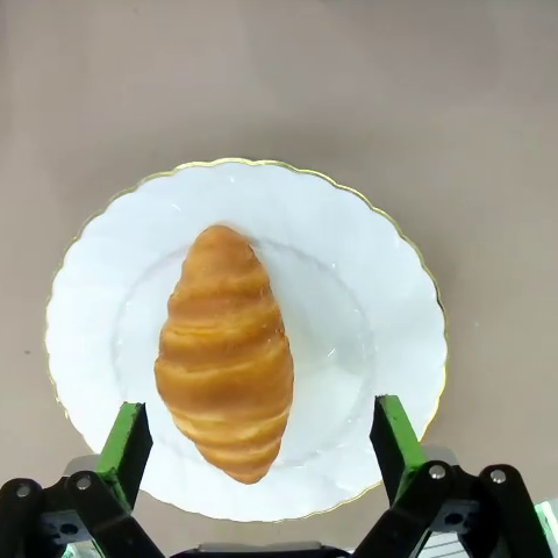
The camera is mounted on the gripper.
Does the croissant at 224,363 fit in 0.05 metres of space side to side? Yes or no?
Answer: no
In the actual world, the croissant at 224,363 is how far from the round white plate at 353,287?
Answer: 0.073 metres
